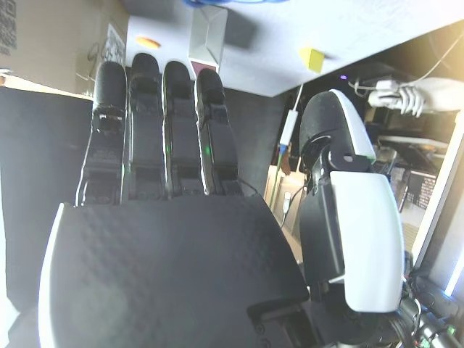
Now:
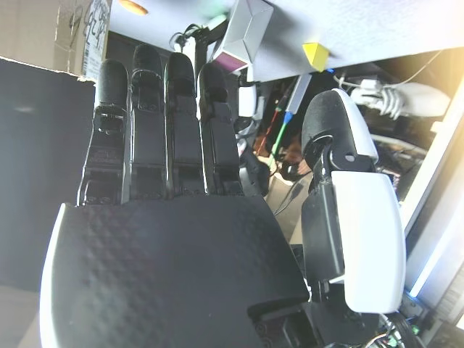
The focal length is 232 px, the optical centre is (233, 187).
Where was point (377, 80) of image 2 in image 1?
[392, 80]
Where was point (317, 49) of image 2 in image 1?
[312, 54]
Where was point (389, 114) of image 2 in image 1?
[411, 112]
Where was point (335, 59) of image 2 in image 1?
[332, 61]
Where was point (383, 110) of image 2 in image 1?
[404, 109]
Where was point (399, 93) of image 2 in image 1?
[418, 91]
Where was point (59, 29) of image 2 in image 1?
[78, 61]
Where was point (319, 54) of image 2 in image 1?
[314, 58]
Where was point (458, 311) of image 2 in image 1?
out of view
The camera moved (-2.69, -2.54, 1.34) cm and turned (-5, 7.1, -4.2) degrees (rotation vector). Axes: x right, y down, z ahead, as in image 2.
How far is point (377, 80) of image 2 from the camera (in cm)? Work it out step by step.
In image 1: (392, 80)
Lens distortion: too large to triangulate
Depth ≈ 85.1 cm
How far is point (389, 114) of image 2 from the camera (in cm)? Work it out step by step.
In image 1: (411, 112)
Lens distortion: too large to triangulate
Depth ≈ 87.5 cm
